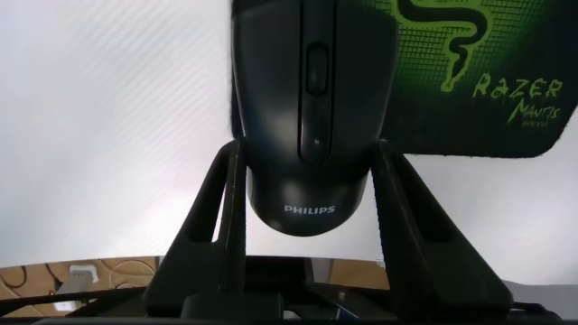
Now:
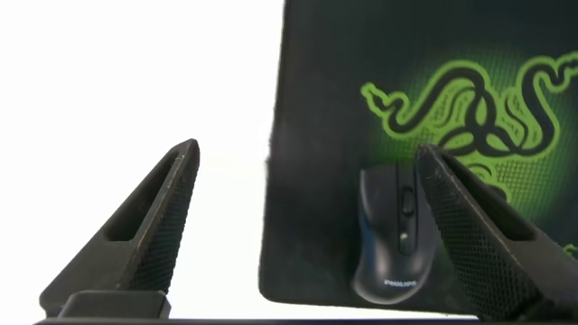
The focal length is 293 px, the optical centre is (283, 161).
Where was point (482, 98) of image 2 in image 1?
out of view
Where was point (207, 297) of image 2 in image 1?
[181, 146]
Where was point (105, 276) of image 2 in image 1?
on the gripper
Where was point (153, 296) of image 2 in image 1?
on the gripper
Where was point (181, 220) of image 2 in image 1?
on the gripper
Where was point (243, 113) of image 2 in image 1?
out of view
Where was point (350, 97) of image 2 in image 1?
out of view
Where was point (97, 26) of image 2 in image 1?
out of view
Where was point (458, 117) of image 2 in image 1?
out of view
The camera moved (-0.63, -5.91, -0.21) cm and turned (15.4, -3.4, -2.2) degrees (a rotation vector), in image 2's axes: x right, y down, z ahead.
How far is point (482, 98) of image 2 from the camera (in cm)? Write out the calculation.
Same point in image 1: out of view, so can't triangulate
Depth by eye ≈ 19.3 cm
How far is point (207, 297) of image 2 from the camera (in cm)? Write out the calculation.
Same point in image 1: (181, 146)
Lens distortion: small
With the camera's turn undone = (181, 146) rotated by (-15.4, 3.4, 2.2) degrees = (197, 222)
Disparity in y = 222 - 297 = -75 px
Pixels from centre = 222 - 161 = 61 px
Depth = (focal length * move down - pixels from centre * move ahead) / disparity = (293 * (-5.91) - 61 * (-0.21)) / (-75) = (-1731.63 - (-12.81)) / (-75) = -1718.82 / (-75) = 22.9 cm
